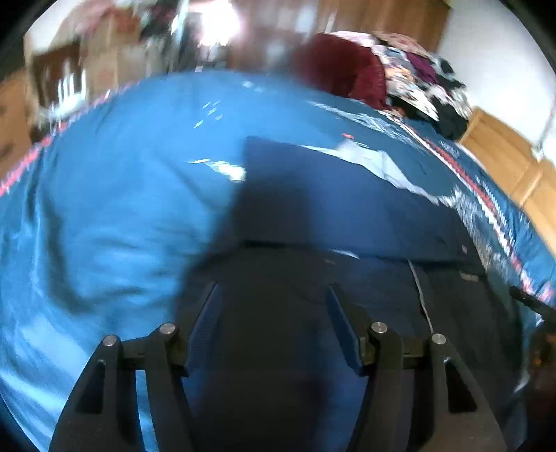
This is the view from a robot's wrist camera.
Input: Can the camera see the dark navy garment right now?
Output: Yes.
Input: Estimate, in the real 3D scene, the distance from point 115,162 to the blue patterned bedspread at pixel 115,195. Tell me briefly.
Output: That's roughly 77 mm.
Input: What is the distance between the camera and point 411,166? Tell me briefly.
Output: Roughly 507 mm from the viewpoint.
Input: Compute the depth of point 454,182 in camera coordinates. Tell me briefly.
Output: About 535 mm.
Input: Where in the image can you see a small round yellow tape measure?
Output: I can't see the small round yellow tape measure here.
